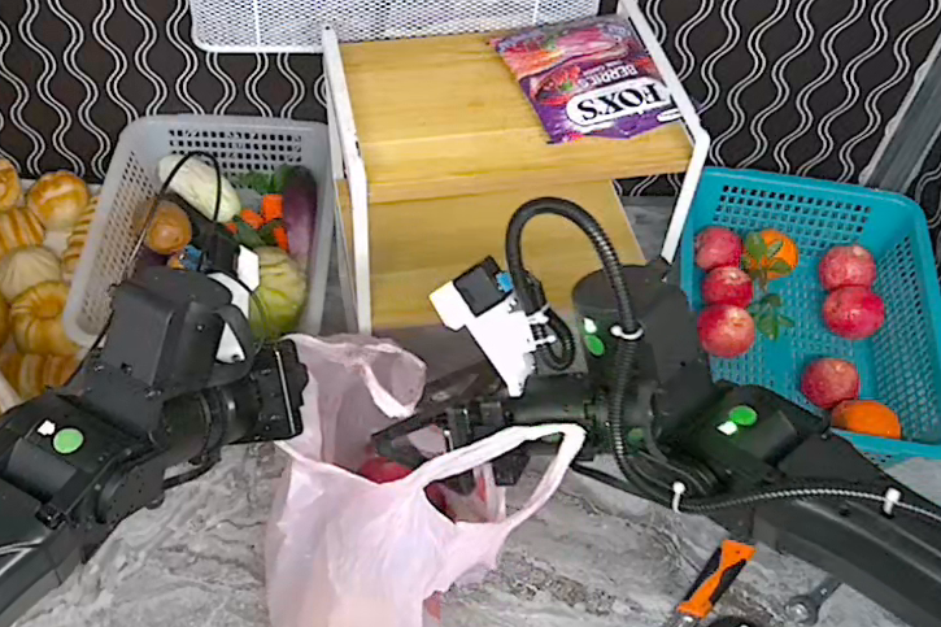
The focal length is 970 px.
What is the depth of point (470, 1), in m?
0.97
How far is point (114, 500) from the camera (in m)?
0.52
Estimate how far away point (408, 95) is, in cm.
84.5
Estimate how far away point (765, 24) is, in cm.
107.1
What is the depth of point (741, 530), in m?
0.56
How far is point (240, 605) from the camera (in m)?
0.90
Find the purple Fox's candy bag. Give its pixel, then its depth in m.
(596, 77), 0.819 m
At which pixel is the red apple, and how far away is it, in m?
(852, 313), 1.058 m
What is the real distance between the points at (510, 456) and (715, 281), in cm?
58.7
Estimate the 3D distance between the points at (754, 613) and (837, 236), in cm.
47.1
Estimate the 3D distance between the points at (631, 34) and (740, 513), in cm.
47.2
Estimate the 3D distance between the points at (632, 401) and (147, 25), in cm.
74.1
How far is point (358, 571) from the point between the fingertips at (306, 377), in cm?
15.5
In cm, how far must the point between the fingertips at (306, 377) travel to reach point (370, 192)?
15.5
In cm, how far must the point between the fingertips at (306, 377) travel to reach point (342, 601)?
17.1
